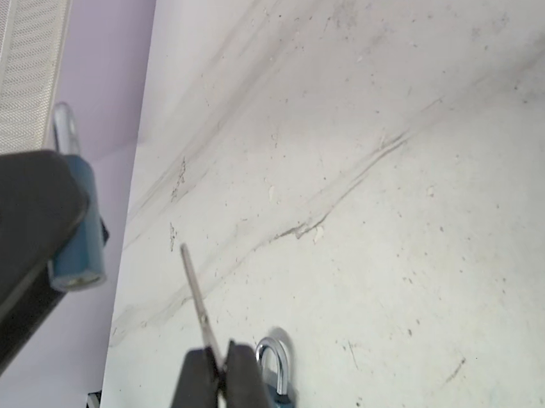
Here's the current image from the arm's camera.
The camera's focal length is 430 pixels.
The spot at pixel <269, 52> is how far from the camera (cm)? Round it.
around 32 centimetres
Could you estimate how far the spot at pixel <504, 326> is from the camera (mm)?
around 180 millimetres
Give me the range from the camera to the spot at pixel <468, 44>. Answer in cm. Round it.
around 19 centimetres
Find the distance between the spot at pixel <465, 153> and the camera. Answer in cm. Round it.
around 19 centimetres
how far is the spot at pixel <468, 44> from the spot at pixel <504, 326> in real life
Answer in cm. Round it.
around 11 centimetres
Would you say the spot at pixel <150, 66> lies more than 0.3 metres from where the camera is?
yep
